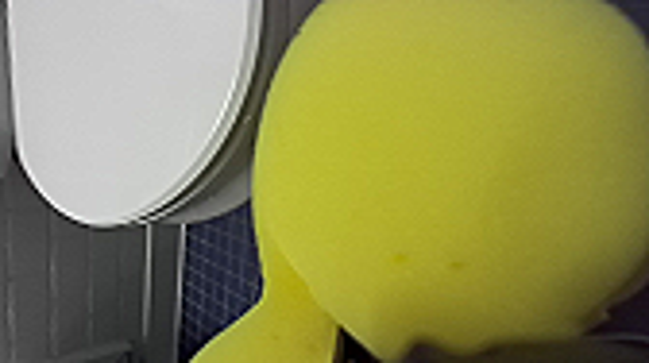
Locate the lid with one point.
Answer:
(125, 98)

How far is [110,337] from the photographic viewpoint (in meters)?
0.96

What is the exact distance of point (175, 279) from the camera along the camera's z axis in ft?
3.48

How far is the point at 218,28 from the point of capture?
205 millimetres

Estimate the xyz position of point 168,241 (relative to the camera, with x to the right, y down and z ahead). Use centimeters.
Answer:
(-43.9, 17.0, 100.4)

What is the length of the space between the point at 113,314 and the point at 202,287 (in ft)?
0.80

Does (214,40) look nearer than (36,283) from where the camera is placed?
Yes

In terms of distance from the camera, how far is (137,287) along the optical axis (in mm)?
978

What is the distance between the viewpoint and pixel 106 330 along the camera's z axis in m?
0.94

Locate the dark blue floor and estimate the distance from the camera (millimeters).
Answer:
[222,260], 962 millimeters

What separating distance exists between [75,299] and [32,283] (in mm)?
109

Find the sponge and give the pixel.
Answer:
(446, 164)

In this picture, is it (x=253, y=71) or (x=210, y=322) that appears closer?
(x=253, y=71)

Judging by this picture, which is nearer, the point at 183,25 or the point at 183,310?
the point at 183,25

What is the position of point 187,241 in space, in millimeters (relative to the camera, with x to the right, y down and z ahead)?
(-403, 179, 1062)

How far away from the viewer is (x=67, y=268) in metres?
0.83

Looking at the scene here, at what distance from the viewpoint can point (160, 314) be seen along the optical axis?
1.05 meters

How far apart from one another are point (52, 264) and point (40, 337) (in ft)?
0.63

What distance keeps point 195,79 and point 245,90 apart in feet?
0.16

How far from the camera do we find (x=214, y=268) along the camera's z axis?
3.242 ft
